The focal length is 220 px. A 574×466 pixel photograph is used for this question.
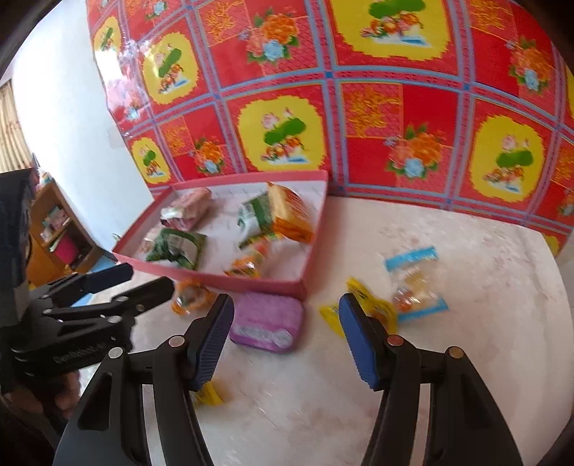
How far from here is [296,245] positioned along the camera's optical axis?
0.743ft

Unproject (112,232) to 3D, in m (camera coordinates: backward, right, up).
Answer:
(-0.816, -0.847, 0.038)

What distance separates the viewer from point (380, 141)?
21.4 centimetres

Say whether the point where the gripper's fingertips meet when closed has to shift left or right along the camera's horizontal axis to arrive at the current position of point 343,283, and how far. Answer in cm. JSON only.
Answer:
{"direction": "right", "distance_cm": 4.7}

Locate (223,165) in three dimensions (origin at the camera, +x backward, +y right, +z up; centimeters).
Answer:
(-31.7, -10.0, 11.7)

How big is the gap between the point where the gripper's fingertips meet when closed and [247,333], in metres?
0.049

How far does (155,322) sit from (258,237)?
14.5 centimetres

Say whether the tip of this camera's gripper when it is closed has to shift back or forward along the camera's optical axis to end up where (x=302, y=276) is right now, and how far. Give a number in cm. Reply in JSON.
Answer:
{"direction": "forward", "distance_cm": 3.4}

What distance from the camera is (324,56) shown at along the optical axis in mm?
164

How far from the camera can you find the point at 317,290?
0.611 feet

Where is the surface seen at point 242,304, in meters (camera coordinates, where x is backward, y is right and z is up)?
(-0.170, -0.037, -0.051)

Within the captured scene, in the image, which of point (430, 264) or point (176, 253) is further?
point (176, 253)

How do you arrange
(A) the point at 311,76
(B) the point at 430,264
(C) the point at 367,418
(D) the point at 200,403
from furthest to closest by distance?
(A) the point at 311,76, (B) the point at 430,264, (D) the point at 200,403, (C) the point at 367,418

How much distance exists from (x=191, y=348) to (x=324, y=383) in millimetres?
104

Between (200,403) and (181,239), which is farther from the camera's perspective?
(181,239)

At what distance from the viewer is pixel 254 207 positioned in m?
0.235

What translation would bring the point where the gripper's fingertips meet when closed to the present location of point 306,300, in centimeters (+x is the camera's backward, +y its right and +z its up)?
(-5.2, 1.5, -1.4)

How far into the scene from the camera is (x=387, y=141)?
210mm

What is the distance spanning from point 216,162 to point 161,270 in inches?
7.42

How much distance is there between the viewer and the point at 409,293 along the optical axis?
15.2cm

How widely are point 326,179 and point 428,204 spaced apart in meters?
0.138

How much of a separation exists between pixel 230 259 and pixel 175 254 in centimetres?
6.4

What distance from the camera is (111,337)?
0.075m

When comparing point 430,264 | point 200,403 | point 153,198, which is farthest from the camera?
point 153,198

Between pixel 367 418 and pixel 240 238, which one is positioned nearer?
pixel 367 418

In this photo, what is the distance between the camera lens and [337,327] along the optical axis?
151 mm

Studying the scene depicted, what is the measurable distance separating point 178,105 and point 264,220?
23.0 centimetres
